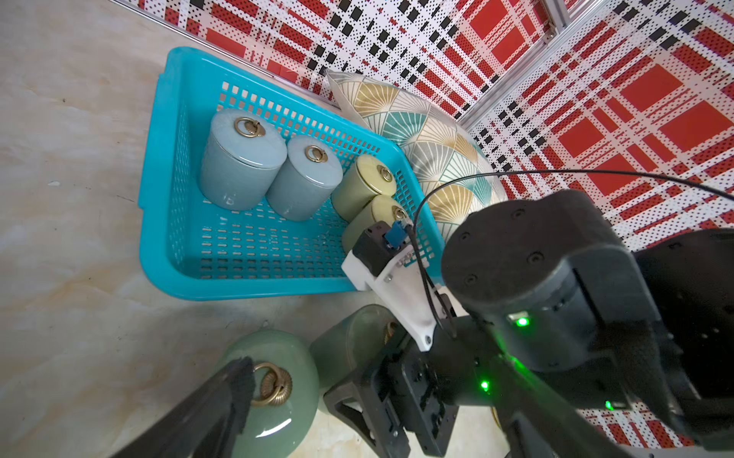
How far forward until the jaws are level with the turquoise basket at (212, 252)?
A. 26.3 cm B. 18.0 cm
B
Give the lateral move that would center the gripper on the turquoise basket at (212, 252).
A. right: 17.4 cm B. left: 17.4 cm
B
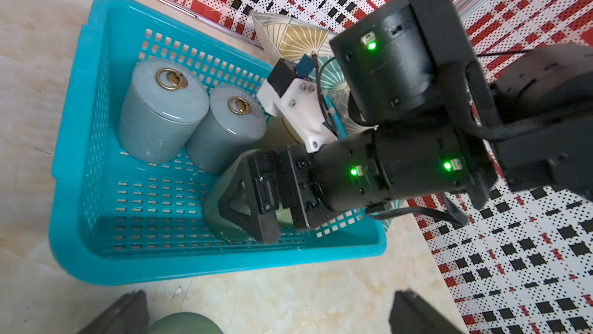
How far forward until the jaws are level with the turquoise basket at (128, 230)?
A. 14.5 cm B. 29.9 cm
A
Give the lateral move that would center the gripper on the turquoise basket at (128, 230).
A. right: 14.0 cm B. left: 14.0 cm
B
